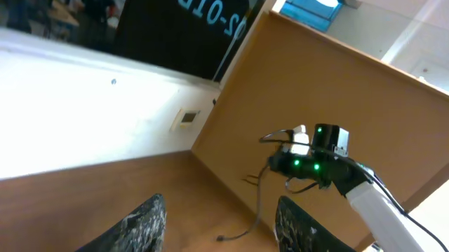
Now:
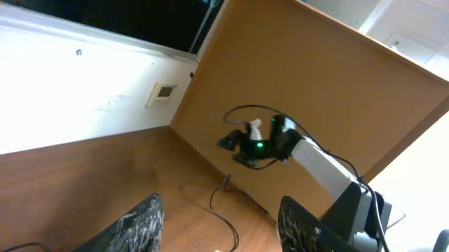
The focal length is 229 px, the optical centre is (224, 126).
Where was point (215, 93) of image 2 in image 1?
[237, 119]
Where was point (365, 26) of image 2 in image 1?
[390, 53]
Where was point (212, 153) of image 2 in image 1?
[232, 179]
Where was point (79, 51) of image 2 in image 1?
[114, 80]
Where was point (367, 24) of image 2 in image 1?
[392, 52]
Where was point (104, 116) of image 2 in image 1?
[130, 140]
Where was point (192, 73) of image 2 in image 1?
[215, 100]
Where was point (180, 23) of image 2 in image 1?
[205, 54]
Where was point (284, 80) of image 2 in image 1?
[306, 108]
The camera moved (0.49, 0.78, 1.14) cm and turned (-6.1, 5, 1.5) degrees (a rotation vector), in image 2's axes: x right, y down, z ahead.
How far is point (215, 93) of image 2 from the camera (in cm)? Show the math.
Same point in image 1: (237, 119)
Lens distortion: small
Corrected for the turn = (237, 119) rotated by (6.1, -5, -1.5) degrees = (216, 94)
Disparity in x = 216 − 215 = 1 px, too small to triangulate
Estimated depth ≈ 107.9 cm
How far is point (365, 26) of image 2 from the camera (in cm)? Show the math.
Same point in image 1: (390, 53)
Lens distortion: small
Corrected for the turn = (390, 53) rotated by (6.1, -5, -1.5) degrees = (365, 26)
Disparity in x = 365 − 365 = 0 px, too small to triangulate
Estimated depth ≈ 172.2 cm
